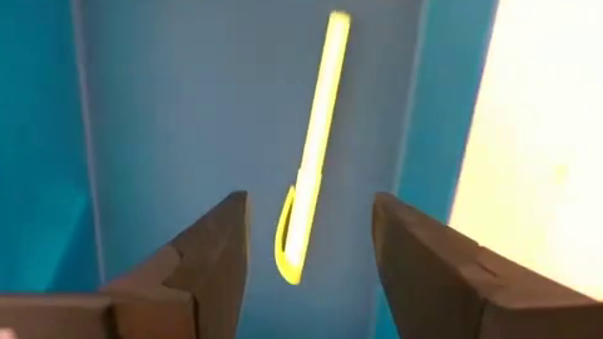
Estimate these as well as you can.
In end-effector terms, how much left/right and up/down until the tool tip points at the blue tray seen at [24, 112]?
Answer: 12.3 cm to the left, 0.8 cm up
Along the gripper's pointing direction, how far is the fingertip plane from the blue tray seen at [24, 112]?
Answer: 7.8 cm
